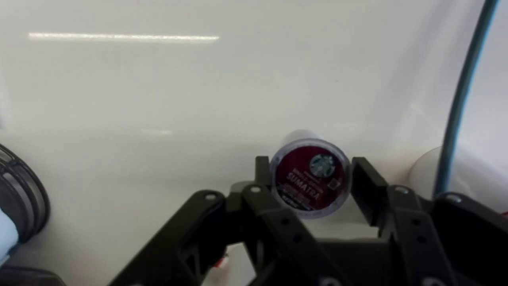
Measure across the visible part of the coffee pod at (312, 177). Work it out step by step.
Real span ≈ 4.8 cm
Edges: (277, 151), (344, 201)
Span in pixels = √((344 - 277)² + (201 - 151)²) = 84 px
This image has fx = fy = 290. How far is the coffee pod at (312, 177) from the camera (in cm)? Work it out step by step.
Depth = focal length × real span / span in pixels = 290 × 4.8 / 84 = 16.6 cm
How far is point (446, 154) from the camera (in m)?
0.209
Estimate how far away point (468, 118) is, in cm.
28.1
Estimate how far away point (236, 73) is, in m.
0.275
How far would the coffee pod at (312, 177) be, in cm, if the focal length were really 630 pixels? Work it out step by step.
Depth = focal length × real span / span in pixels = 630 × 4.8 / 84 = 36.0 cm
